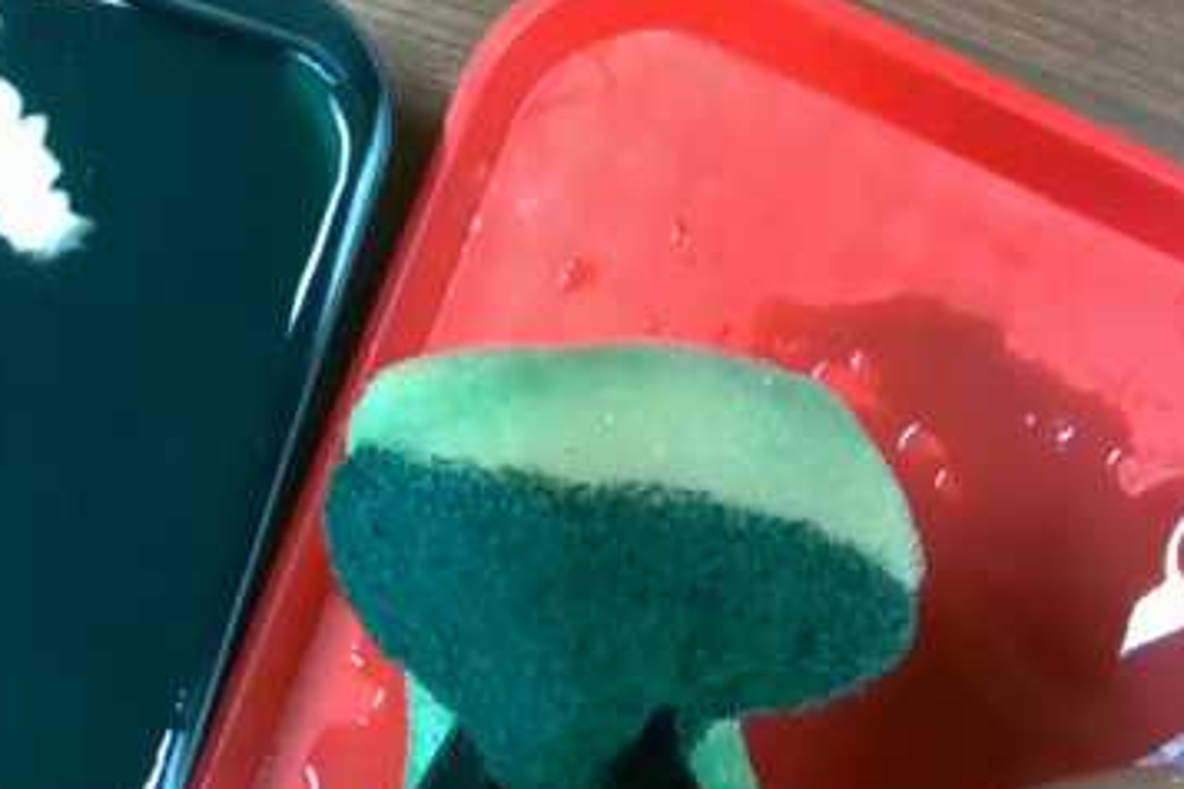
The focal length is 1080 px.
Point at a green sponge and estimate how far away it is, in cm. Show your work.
Pixel: (625, 542)
Endpoints: (399, 659), (903, 646)
Apparent size = √((903 - 399)² + (659 - 646)²) = 504 px
Physical size ≈ 4.1 cm
Distance from the camera = focal length × physical size / apparent size = 1080 × 4.1 / 504 = 8.8 cm
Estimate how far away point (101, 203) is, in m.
0.221
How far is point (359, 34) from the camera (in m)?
0.217
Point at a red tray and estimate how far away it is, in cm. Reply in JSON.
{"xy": [1165, 392], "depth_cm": 26.2}
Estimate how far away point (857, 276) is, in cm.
24.8
